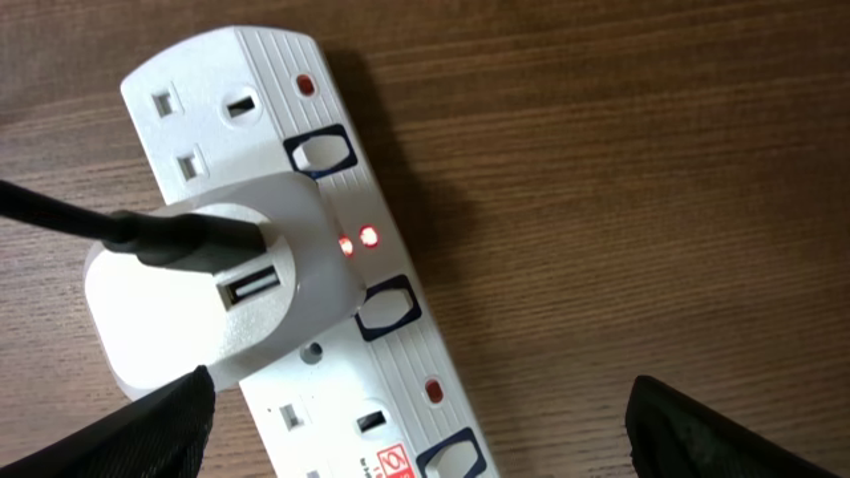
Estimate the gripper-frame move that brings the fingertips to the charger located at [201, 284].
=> It's 5.3 centimeters left, 1.8 centimeters up and 1.7 centimeters forward.
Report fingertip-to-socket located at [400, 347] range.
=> 4.4 centimeters from the fingertips.
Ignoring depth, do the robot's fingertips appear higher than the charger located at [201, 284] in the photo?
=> No.
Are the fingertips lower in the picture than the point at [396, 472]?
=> No.
